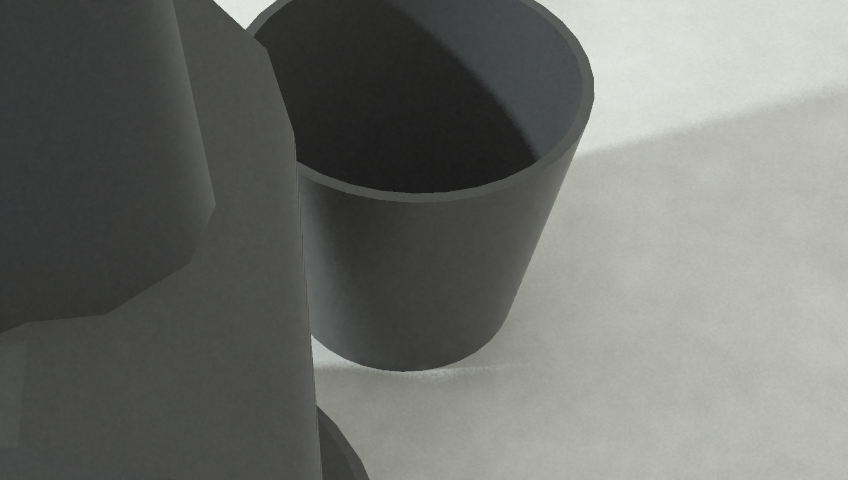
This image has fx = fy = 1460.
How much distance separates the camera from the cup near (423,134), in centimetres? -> About 42.7 centimetres from the camera.
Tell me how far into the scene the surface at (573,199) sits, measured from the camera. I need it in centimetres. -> Looks like 45.3 centimetres.
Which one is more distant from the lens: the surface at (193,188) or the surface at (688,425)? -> My answer is the surface at (688,425).
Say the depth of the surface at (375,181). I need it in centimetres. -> 43.6 centimetres from the camera.
